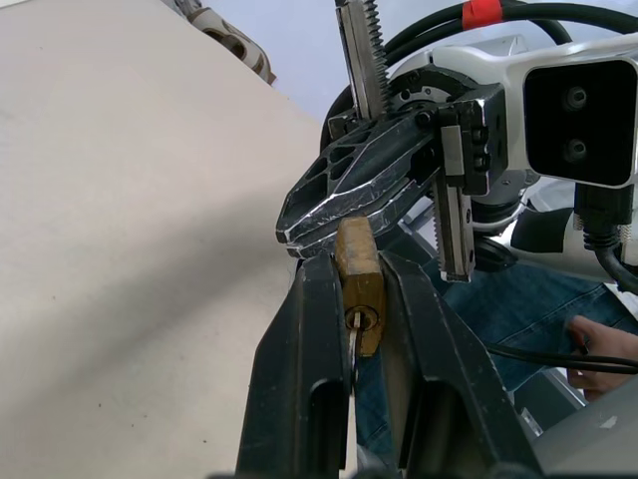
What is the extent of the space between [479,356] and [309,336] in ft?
0.094

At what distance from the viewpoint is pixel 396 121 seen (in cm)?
13.9

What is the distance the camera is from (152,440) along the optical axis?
0.642ft

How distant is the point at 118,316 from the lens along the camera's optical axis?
0.225 m

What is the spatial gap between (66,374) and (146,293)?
67 millimetres

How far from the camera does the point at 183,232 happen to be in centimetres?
29.9

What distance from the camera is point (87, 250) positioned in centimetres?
23.8

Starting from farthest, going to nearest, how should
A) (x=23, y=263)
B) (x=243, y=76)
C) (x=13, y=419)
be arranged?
(x=243, y=76), (x=23, y=263), (x=13, y=419)

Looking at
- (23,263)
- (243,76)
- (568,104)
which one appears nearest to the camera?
(568,104)

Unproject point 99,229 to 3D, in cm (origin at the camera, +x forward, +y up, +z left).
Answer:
(25.3, 0.8, 14.3)

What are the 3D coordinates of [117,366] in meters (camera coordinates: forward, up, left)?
(0.207, -0.067, 0.108)

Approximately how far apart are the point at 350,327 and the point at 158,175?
0.904 ft

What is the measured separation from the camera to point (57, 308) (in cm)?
20.6

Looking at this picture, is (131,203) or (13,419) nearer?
(13,419)

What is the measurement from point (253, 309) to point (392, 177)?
19.7 centimetres

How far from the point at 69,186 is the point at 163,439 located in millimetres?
172

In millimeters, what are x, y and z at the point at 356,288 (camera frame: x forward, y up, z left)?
(87, -11, -8)

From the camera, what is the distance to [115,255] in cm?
24.8

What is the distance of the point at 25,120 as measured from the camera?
25.8 cm

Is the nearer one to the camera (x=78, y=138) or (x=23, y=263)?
(x=23, y=263)

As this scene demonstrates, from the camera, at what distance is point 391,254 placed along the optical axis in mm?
97

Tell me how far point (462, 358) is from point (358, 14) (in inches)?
5.20

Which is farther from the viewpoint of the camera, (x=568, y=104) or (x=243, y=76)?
(x=243, y=76)
